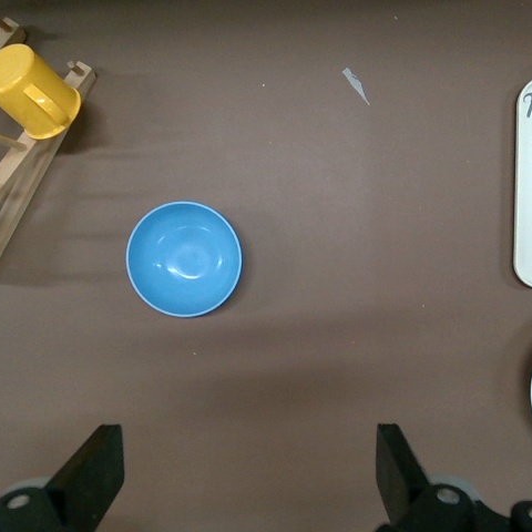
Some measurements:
Is it true that the blue bowl near (184, 257) is anywhere but the right half of the image? yes
Which half of the picture (left or right) would you mask so that the yellow mug stays visible? right
